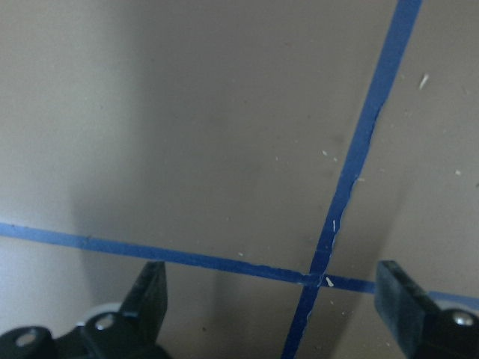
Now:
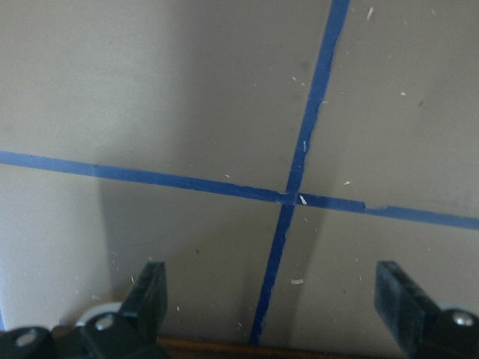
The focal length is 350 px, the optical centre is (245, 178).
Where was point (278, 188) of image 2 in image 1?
[300, 269]
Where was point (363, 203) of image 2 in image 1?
hidden
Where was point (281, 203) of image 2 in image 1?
[303, 284]
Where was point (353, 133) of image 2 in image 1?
[393, 214]
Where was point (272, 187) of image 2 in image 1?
[294, 267]
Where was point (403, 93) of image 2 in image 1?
[457, 172]
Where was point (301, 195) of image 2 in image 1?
[328, 277]
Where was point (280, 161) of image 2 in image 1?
[303, 240]
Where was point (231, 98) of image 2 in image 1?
[248, 172]
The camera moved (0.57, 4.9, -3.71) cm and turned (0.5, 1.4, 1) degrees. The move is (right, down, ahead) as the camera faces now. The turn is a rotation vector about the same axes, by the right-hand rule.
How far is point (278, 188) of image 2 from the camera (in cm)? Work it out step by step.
In image 1: (300, 269)
Lens distortion: small
Corrected for the turn = (300, 269) rotated by (-0.5, -1.4, -1) degrees = (293, 271)
Shift in y = 271 - 188 = 83 px
Pixels from centre = 271 - 178 = 93 px
Depth = (focal length · move down - pixels from centre · move ahead) / shift = (350 · 4.9 - 93 · (-3.71)) / 83 = (1715 - (-345.03)) / 83 = 2060.03 / 83 = 24.8 cm
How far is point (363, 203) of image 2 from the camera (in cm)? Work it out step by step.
In image 1: hidden, so can't triangulate
Depth ≈ 25.2 cm
